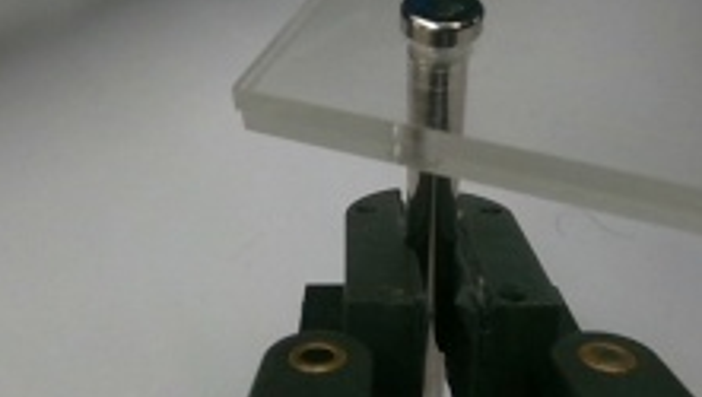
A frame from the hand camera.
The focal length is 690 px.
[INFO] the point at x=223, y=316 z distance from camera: 16cm
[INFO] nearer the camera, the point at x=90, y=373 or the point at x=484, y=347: the point at x=484, y=347
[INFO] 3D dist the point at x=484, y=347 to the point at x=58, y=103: 19cm
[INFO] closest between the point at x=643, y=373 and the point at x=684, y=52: the point at x=643, y=373
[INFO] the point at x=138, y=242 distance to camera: 18cm
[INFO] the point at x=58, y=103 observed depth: 22cm
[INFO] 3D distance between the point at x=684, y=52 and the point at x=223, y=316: 13cm
